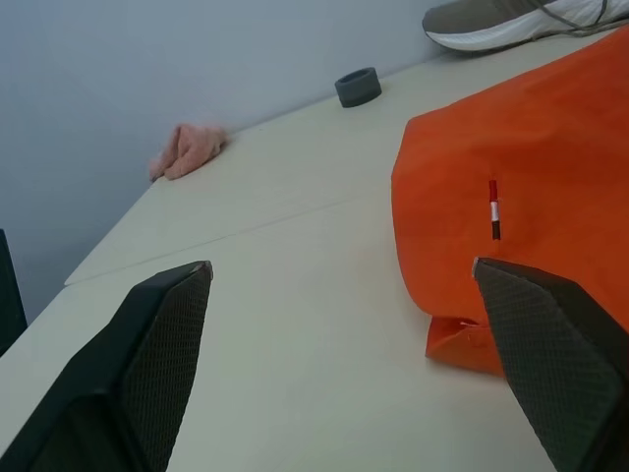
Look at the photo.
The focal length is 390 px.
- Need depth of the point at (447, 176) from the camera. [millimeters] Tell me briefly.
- Somewhere near 189 mm.
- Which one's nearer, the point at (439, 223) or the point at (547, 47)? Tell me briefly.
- The point at (439, 223), it seems.
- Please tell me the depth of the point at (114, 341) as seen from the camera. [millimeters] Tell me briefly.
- 64 mm from the camera.
